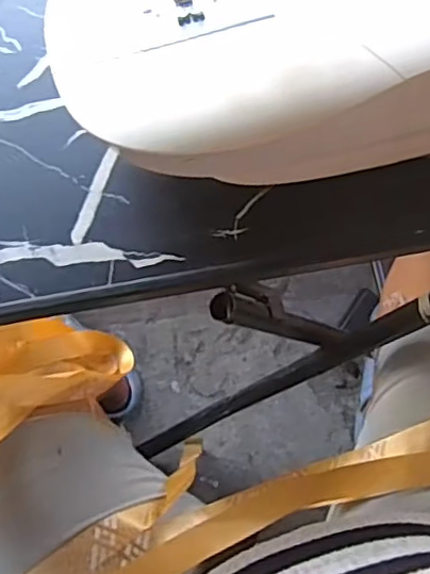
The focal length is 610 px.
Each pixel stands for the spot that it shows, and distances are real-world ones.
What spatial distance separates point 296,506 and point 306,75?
394 millimetres

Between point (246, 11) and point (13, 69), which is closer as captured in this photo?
point (246, 11)

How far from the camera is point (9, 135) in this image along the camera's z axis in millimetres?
400

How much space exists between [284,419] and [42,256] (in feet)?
2.352

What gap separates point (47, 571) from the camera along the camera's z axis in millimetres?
517

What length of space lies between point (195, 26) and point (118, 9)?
4.3 centimetres

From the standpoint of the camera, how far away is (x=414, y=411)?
1.871ft

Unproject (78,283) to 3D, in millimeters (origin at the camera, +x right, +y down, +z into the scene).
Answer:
(-77, -5, 364)

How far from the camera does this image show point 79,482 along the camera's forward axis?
0.540 m

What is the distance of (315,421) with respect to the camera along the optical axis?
1.021m

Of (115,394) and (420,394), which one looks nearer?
(420,394)

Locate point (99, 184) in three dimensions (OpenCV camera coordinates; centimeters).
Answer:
(-7.1, -6.5, 38.1)

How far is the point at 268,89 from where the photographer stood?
29.4 centimetres

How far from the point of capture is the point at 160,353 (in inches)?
42.30

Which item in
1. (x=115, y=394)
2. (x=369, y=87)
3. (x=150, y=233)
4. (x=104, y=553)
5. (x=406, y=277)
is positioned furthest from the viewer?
(x=115, y=394)

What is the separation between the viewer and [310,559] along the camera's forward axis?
1.238ft

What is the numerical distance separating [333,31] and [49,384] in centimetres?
38.4

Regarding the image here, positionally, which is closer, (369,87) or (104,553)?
(369,87)

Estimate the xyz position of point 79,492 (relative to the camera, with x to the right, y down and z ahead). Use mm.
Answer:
(-103, 154, 536)

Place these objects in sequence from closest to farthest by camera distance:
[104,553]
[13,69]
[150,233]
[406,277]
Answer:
[150,233] → [13,69] → [104,553] → [406,277]

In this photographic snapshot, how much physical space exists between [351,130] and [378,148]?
0.020 meters

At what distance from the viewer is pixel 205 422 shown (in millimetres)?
888

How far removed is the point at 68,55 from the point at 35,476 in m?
0.349
